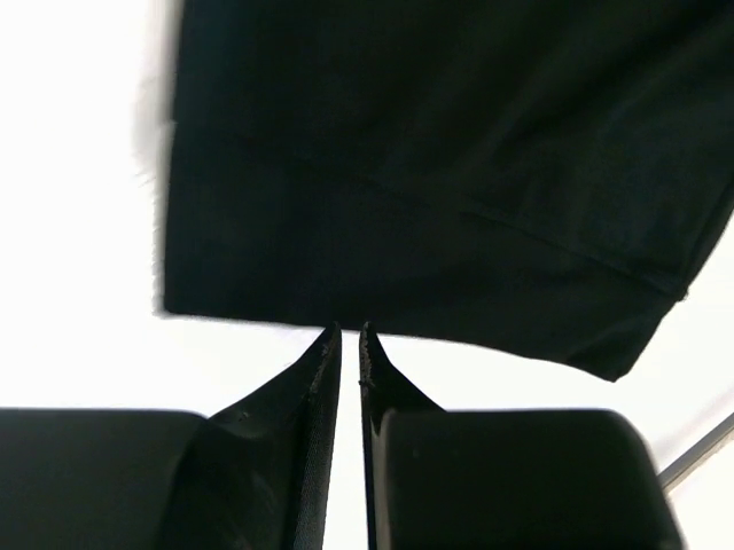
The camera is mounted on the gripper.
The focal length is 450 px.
The real-world distance between the point at (684, 433) and the clothing near (436, 172) is approximately 30.6 centimetres.
The point at (624, 359) lies at roughly 28.1 centimetres from the camera.
As for the clothing near (436, 172) and the point at (55, 126), the farther away is the clothing near (436, 172).
As far as I can tell, the point at (684, 433) is 34.1 centimetres from the camera.
The point at (510, 259) appears at a camera distance of 22.3 centimetres.
Of the point at (699, 465) and the point at (91, 358), the camera is farther from the point at (699, 465).
The distance between the camera and the point at (60, 366) comes out to 17.6 centimetres.
